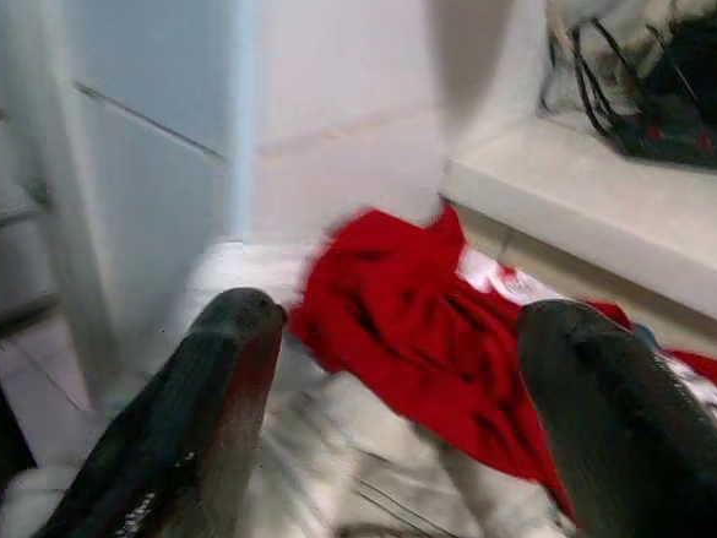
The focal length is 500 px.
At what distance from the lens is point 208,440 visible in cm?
6.2

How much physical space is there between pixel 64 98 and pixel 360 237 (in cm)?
19.0

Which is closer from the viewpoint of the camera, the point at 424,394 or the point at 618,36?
the point at 424,394

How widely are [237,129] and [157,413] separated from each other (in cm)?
17.7

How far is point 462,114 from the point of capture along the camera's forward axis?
1.290 ft

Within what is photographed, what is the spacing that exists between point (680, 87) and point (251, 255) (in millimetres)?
603

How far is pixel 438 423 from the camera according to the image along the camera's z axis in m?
0.222

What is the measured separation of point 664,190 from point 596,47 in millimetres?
198

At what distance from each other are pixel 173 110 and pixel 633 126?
450 mm

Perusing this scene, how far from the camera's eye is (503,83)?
0.434 metres

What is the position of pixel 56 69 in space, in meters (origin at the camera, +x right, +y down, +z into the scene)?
(-0.169, -0.112, 0.275)

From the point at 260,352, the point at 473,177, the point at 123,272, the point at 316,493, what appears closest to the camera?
the point at 260,352

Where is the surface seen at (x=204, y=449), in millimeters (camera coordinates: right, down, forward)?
(-19, 22, 61)

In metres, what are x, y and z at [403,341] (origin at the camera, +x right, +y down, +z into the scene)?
(0.021, 0.034, 0.230)

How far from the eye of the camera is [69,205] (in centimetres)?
32.3

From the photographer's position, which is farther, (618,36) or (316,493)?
(618,36)

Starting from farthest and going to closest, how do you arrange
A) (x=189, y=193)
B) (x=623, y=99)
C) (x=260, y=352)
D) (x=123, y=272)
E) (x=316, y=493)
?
1. (x=623, y=99)
2. (x=123, y=272)
3. (x=189, y=193)
4. (x=316, y=493)
5. (x=260, y=352)

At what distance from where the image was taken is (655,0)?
1.911 ft

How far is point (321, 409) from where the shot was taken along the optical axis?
0.707ft

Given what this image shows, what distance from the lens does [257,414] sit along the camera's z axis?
88 millimetres

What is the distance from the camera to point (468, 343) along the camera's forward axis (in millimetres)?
230

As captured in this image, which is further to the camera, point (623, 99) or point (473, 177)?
point (623, 99)

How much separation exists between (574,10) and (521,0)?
0.133m
